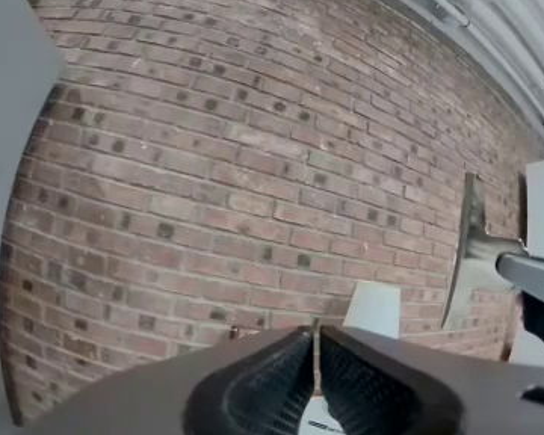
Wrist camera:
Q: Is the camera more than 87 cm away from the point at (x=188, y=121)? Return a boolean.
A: False
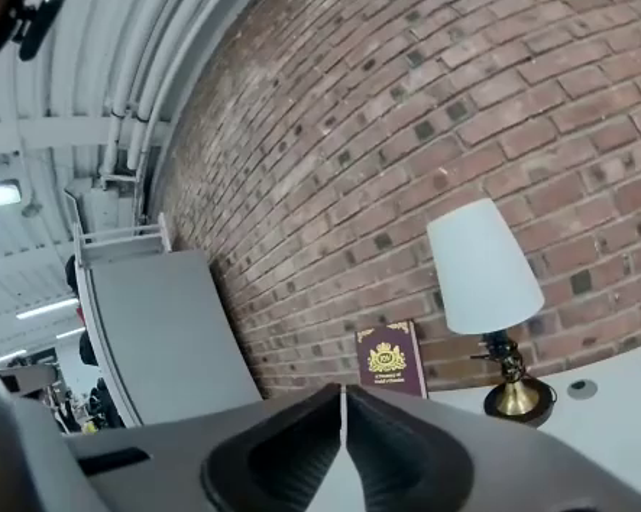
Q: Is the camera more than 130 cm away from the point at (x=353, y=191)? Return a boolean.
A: False
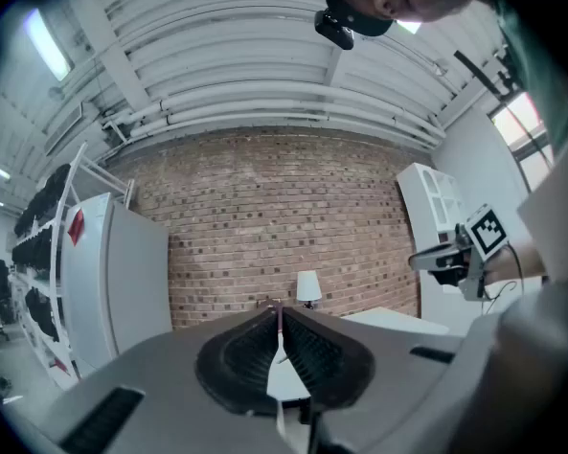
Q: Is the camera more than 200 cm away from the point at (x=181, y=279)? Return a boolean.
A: False
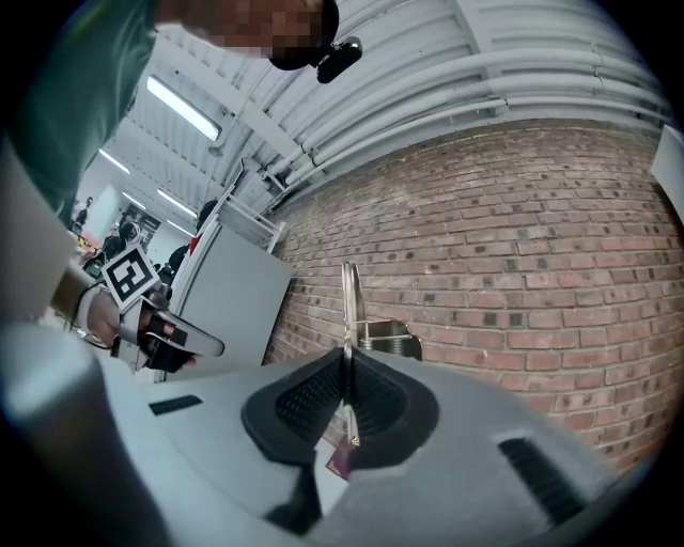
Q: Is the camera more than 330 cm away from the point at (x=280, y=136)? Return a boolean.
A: False
